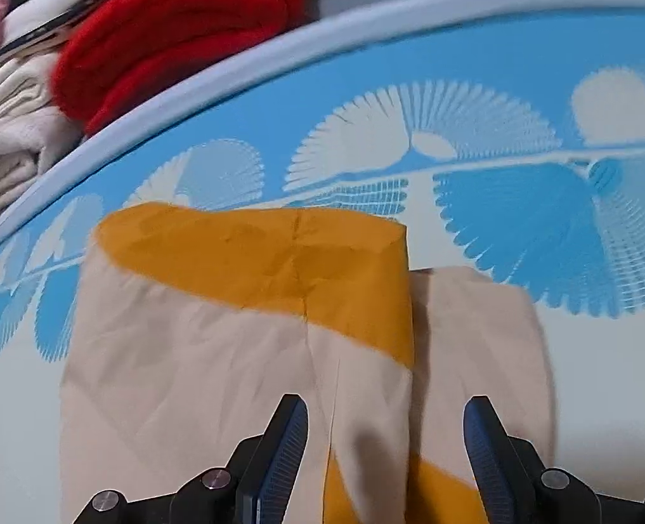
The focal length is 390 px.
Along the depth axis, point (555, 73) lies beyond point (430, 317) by 13.3 centimetres.
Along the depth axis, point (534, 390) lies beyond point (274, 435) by 10.7 centimetres.
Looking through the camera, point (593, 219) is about 25.0 centimetres away.
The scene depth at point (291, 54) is 58.2 centimetres.
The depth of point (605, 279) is 22.1 centimetres.
